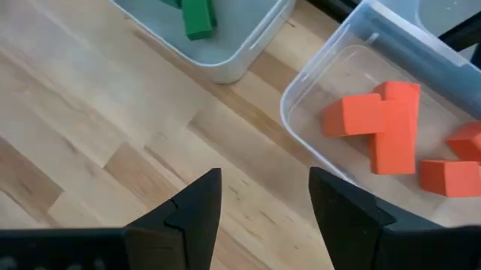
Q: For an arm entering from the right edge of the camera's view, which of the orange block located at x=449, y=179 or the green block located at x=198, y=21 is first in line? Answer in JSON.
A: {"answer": "the orange block"}
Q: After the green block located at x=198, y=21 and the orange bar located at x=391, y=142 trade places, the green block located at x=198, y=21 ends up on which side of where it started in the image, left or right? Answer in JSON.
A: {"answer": "right"}
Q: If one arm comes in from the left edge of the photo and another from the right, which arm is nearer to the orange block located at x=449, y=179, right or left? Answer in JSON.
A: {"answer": "right"}
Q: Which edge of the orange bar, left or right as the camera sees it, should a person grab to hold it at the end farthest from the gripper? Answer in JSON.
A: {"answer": "right"}
